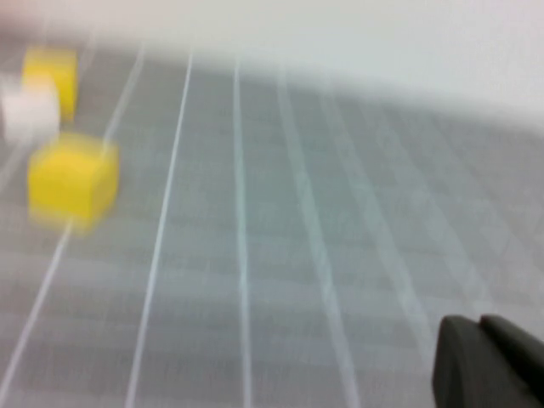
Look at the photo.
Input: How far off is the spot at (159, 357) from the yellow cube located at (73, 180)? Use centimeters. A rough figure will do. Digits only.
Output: 11
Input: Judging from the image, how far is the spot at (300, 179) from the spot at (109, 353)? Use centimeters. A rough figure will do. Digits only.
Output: 22
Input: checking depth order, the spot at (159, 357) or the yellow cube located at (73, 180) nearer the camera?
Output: spot at (159, 357)
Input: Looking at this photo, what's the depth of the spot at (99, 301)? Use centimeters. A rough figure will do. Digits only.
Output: 25
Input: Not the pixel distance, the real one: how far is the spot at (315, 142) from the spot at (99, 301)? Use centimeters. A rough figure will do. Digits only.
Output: 27
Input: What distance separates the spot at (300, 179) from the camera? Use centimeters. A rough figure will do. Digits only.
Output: 41
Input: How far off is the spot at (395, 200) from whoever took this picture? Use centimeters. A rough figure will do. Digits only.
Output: 41
